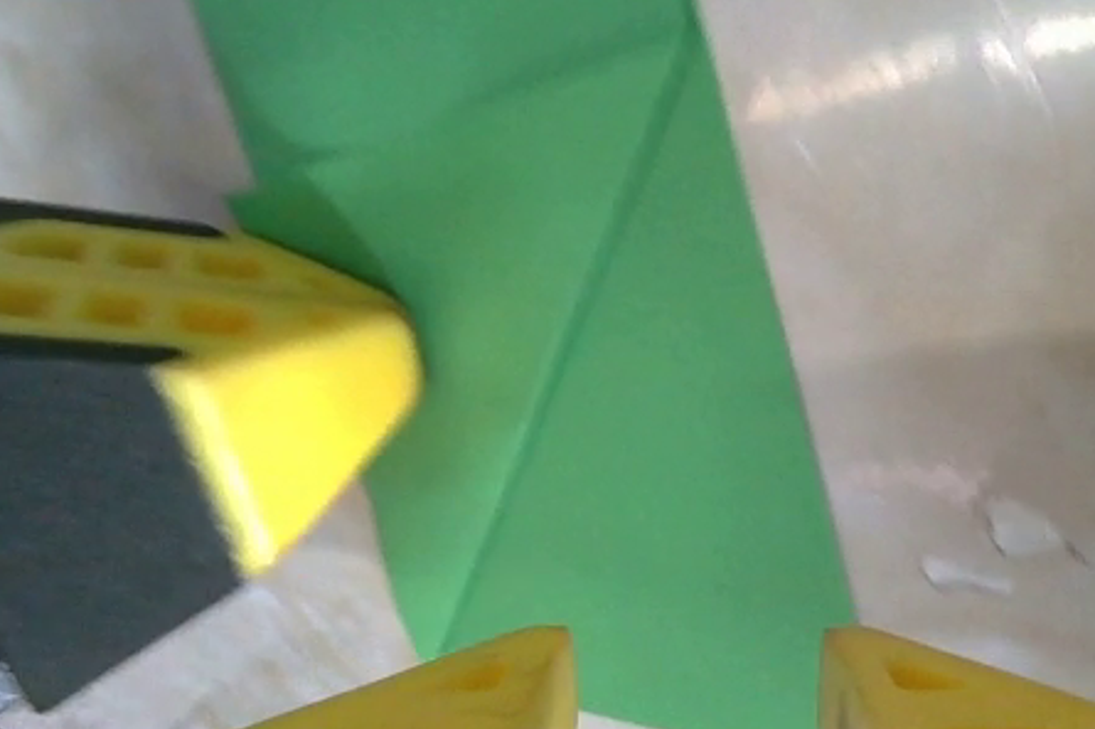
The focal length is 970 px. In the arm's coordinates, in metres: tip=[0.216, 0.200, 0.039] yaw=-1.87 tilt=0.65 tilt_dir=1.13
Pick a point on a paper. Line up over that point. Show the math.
Paper: at (641, 447)
Where the gripper would land: (849, 531)
Error right in the picture ≈ -0.031 m
Error up in the picture ≈ 0.001 m
Picture right, in the arm's axes = (cos(yaw), sin(yaw)) = (cos(-1.87), sin(-1.87)) = (-0.295, -0.956)
Picture up, in the arm's axes = (-sin(yaw), cos(yaw)) = (0.956, -0.295)
Move = error right × picture right + error up × picture up = -0.031 × (-0.295, -0.956) + 0.001 × (0.956, -0.295) = (0.010, 0.029) m
Target = tip + move = (0.216, 0.200) + (0.010, 0.029) = (0.226, 0.229) m
Distance to move = √(0.010² + 0.029²) = 0.031 m
Lined up before moving (within 0.02 m)? 0.031 ≥ 0.02, so no
